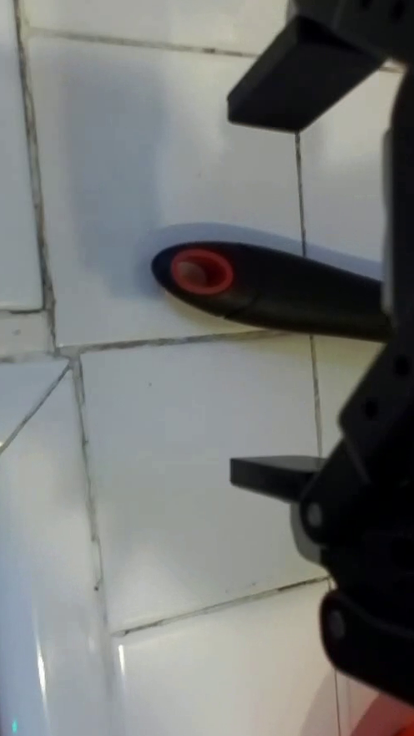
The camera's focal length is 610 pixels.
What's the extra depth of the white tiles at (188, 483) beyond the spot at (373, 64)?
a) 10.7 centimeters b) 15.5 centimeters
a
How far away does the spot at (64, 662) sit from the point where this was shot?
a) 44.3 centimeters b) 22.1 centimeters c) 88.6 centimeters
b
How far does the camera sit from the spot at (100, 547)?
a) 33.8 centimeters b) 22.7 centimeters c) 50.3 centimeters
b
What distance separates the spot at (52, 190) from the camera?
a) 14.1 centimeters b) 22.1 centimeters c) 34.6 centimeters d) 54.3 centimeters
b
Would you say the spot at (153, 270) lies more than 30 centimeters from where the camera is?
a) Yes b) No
b
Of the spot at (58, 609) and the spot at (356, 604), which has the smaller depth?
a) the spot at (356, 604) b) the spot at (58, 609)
a
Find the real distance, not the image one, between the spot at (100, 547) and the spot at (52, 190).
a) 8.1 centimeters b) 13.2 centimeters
b
